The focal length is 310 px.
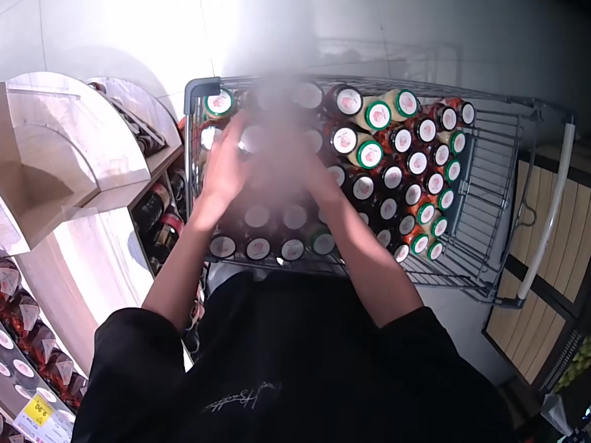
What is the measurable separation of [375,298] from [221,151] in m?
0.31

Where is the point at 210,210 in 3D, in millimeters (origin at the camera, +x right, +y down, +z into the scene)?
(-120, -15, 423)

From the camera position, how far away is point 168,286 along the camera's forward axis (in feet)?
1.25

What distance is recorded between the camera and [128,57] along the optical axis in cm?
109.3

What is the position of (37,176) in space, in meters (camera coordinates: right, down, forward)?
(-0.723, -0.122, 0.631)

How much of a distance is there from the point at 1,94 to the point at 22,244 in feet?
1.78

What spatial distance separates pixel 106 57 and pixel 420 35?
1553 millimetres

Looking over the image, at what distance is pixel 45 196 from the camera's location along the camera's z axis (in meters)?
0.65

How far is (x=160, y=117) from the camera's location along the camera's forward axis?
1144 millimetres

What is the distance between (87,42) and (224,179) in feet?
4.24

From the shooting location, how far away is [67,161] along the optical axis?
62.5 centimetres

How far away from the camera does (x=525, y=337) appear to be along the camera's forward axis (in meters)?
1.72

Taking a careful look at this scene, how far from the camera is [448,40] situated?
4.211ft

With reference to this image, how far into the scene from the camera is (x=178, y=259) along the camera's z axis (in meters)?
0.40

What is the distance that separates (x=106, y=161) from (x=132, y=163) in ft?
0.24

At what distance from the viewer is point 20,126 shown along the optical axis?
56.1 cm

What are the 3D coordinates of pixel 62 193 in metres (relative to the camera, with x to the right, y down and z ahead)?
(-0.649, -0.073, 0.676)
